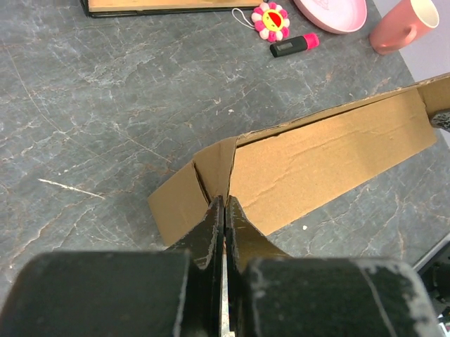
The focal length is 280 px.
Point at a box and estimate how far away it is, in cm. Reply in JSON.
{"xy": [285, 170], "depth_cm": 19.9}
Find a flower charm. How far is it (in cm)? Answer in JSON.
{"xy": [269, 17], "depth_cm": 46.5}
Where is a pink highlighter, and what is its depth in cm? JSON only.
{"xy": [299, 43], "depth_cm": 48.2}
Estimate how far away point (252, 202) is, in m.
0.18
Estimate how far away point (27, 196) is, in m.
0.28
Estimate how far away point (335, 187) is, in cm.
21.4
